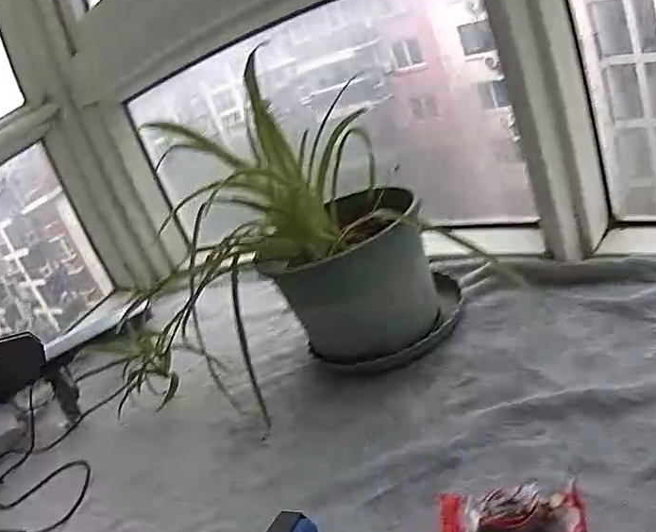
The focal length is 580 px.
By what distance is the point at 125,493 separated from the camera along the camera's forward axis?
49.2 centimetres

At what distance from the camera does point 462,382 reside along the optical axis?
1.394 ft

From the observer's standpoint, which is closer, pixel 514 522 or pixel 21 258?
pixel 514 522

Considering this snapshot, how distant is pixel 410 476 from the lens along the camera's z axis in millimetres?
362

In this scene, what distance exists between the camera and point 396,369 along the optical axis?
47.6 cm

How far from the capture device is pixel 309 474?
40.8cm

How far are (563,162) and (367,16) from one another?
249 mm

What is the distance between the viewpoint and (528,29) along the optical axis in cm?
41.8

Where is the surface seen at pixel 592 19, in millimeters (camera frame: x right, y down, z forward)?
(202, -216, 422)

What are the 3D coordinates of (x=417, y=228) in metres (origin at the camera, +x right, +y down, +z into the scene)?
(0.069, -0.029, 0.450)

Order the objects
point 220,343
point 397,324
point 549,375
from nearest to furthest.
1. point 549,375
2. point 397,324
3. point 220,343

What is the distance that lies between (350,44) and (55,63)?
0.525 m

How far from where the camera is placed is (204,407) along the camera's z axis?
56.1 centimetres

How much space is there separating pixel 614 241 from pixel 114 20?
2.213 ft

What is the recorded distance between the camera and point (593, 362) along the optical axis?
0.381m

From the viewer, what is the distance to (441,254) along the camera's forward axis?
0.604m

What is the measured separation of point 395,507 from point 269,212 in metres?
0.251

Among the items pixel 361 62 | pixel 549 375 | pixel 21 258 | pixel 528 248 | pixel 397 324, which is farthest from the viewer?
pixel 21 258

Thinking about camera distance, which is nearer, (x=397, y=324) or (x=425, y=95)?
(x=397, y=324)

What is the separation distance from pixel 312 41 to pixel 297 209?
0.246 metres

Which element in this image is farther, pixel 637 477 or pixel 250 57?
pixel 250 57

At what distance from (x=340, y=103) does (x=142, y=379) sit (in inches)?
14.40

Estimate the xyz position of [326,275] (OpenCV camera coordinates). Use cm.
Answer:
(-0.1, 0.7, 44.3)
